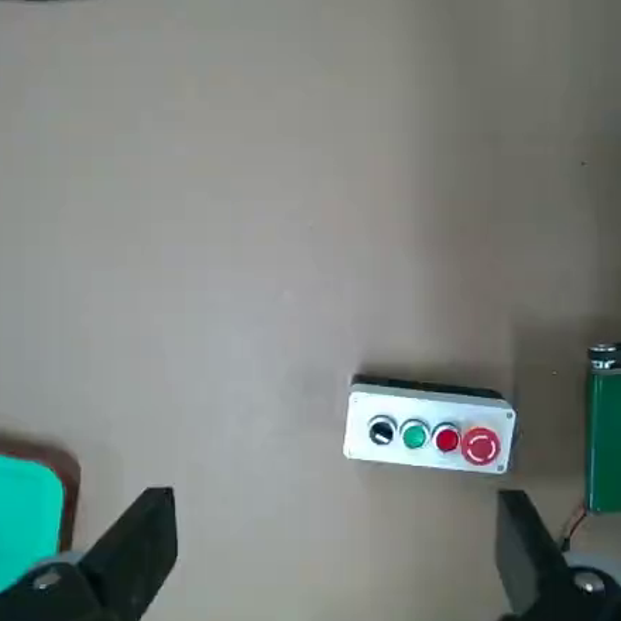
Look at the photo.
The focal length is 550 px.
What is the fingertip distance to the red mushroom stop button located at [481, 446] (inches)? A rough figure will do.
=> Looks like 16 in.
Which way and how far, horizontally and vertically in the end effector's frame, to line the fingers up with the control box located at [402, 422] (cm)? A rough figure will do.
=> The sideways and vertical offset from the gripper's axis to the control box located at [402, 422] is 4 cm to the right and 10 cm down.
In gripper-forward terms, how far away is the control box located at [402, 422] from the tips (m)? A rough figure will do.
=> Roughly 0.39 m ahead of the tips.
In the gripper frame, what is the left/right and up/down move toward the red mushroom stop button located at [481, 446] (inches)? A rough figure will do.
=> Move 4 in to the right and 5 in down.
